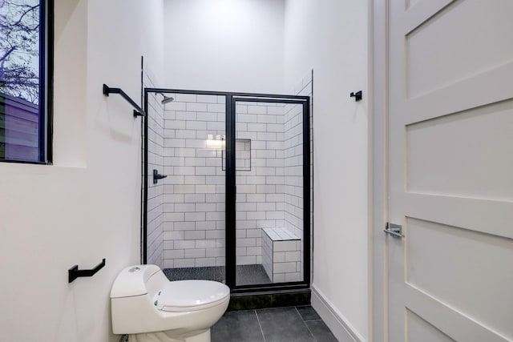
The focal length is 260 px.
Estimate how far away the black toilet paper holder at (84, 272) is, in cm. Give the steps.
Endpoints: (67, 275), (105, 264)
Real size: about 16.1 cm
Size in the image = sqrt((105 - 67)^2 + (275 - 264)^2) = 40 px
Distance from the camera = focal length * real size / size in the image = 260 * 16.1 / 40 = 104.7 cm
